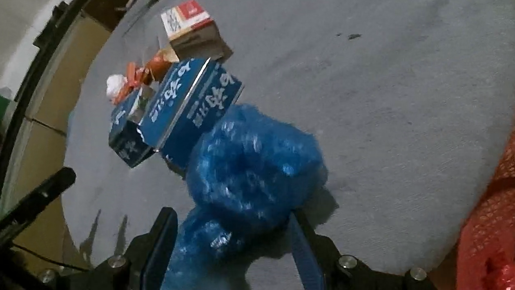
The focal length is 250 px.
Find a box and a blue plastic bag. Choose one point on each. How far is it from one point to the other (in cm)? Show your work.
Box: pixel (196, 92), depth ≈ 19.7 cm
Blue plastic bag: pixel (253, 169), depth ≈ 11.4 cm
Difference in the image plane ≈ 6.5 cm
Depth difference = 19.7 − 11.4 = 8.3 cm
Total distance = √(difference in the image plane² + depth difference²) = √(6.5² + 8.3²) = 10.5 cm
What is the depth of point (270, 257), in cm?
14.7
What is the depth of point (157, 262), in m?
0.082
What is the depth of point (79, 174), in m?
0.391
